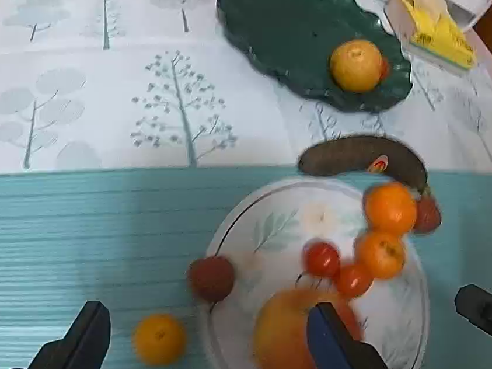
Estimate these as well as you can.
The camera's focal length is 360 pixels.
Question: With the gripper at the image centre, which of its sides is less likely to bump the yellow tissue pack, right or left? Return JSON.
Answer: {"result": "left"}

Question: Starting above the yellow tissue pack, does the gripper need to move right in the image to reach the yellow-orange fruit at <356, 65>? Return JSON.
Answer: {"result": "no"}

Question: Panning which way, left or right, would be a mistake if you want the white floral plate at <411, 306> centred in the shot? Return JSON.
Answer: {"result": "left"}

Question: Assuming x increases rightward, does the blackened banana have a smaller x-coordinate than the image's centre pixel? Return JSON.
Answer: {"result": "no"}

